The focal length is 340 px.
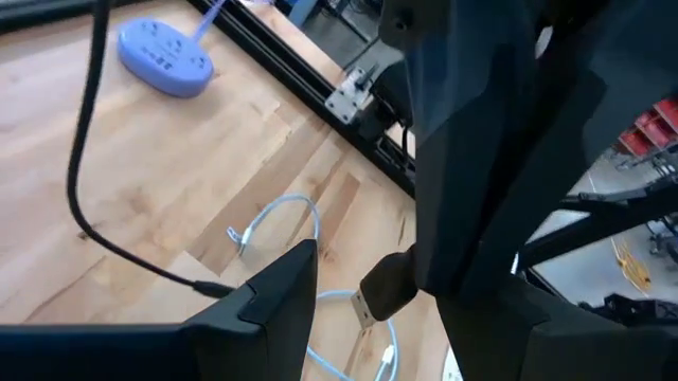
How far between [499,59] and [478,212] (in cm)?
3.0

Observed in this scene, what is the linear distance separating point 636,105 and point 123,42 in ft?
1.557

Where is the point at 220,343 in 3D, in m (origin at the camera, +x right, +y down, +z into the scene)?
(-0.014, 0.017, 0.039)

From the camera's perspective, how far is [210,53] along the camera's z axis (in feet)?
1.636

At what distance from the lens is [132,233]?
318 millimetres

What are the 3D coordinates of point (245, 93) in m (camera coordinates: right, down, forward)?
(-0.140, -0.145, 0.499)

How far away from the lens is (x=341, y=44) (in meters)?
2.588

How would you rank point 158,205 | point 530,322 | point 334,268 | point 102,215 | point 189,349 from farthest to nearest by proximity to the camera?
point 334,268
point 158,205
point 102,215
point 530,322
point 189,349

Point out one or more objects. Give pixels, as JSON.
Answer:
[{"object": "black cable", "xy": [73, 176]}]

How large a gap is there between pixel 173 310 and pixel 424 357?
12.32 inches

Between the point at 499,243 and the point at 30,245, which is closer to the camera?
the point at 499,243

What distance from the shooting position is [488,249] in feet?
0.230

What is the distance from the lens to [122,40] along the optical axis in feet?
1.283

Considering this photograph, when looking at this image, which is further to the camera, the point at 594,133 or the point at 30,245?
the point at 30,245

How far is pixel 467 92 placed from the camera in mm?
66

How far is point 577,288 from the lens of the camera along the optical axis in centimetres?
267.7

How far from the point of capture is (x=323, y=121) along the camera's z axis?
57.2 centimetres

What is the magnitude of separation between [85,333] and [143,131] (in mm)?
401
